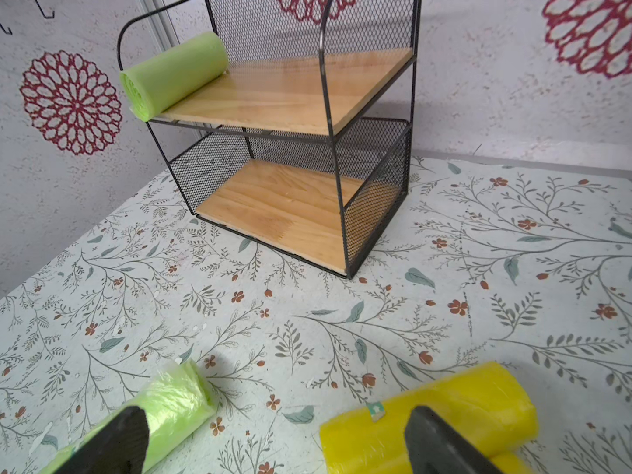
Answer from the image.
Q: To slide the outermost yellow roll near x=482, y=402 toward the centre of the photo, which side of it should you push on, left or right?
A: right
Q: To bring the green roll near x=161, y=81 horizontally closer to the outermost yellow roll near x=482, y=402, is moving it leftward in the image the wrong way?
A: yes
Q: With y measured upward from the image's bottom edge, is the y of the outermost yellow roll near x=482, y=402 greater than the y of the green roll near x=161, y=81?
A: no
